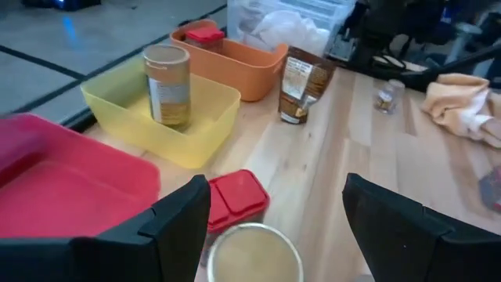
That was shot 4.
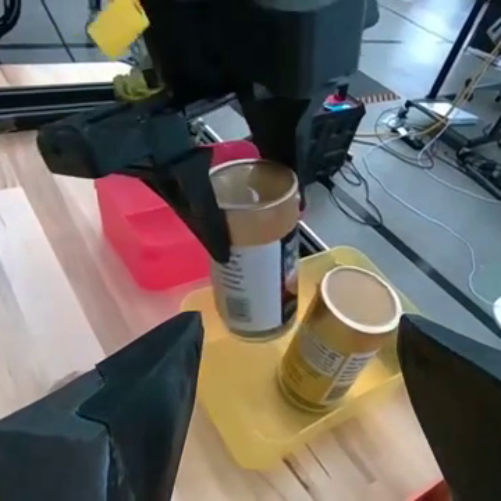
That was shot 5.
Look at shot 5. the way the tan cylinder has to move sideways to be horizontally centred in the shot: left.
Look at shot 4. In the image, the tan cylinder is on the left.
